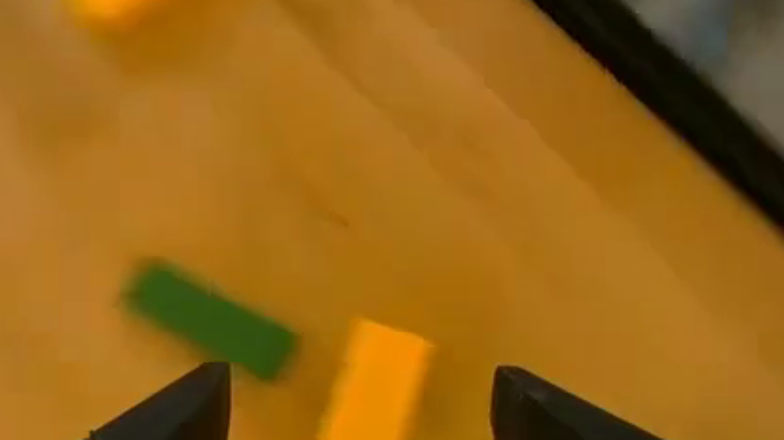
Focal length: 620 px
**Question:** To bring the yellow block at 371,403 toward the green bar at 207,319, should the gripper drag it leftward in the image?
**Answer:** yes

**Question:** Seen from the wrist camera, if a straight sideways move brings the gripper against the green bar at 207,319, which side of the green bar at 207,319, right or left, gets touched?
**Answer:** right

